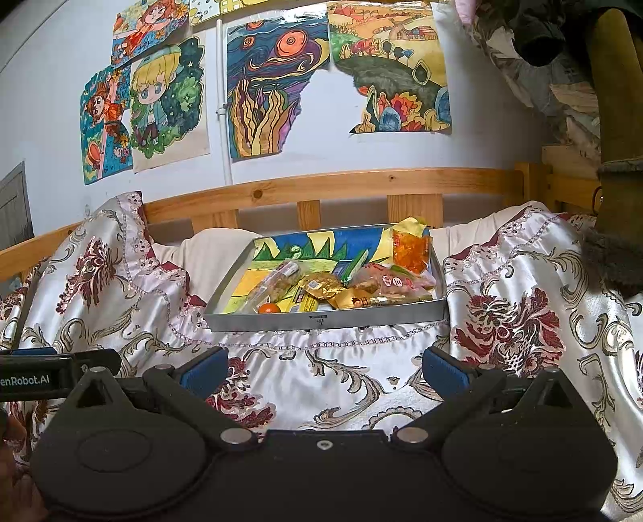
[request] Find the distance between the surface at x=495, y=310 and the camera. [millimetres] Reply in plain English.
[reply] The camera is 323 mm from the surface at x=495, y=310.
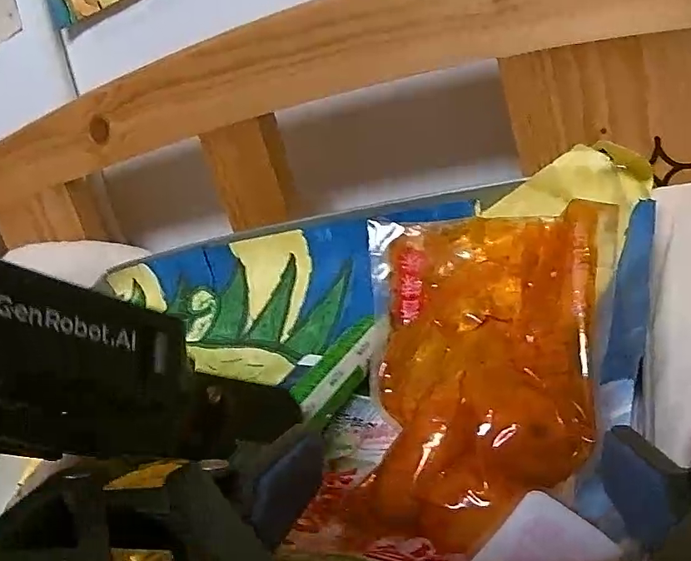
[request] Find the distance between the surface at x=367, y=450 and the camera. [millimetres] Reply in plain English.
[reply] The camera is 215 mm from the surface at x=367, y=450.
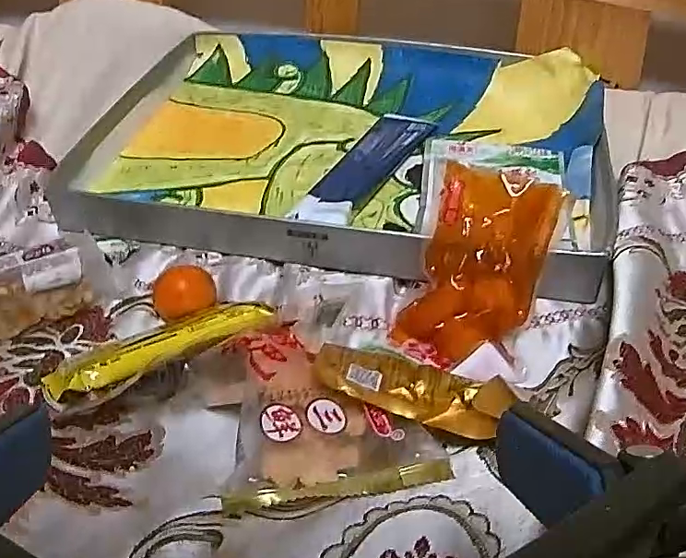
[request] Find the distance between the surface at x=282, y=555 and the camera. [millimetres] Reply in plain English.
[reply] The camera is 212 mm from the surface at x=282, y=555.
